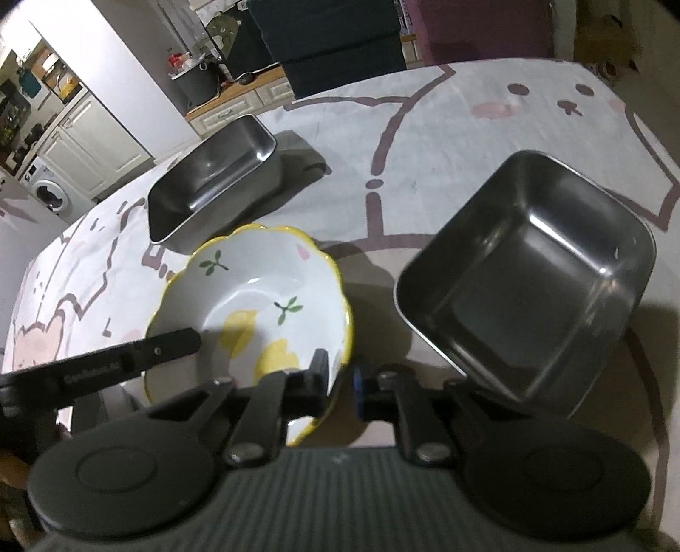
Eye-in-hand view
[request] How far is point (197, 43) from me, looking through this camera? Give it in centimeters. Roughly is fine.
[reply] 148 centimeters
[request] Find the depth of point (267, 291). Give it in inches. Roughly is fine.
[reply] 8 inches
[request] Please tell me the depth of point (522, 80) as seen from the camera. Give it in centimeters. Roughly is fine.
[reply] 24 centimeters
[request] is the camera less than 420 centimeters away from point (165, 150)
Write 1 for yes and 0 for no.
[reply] 1
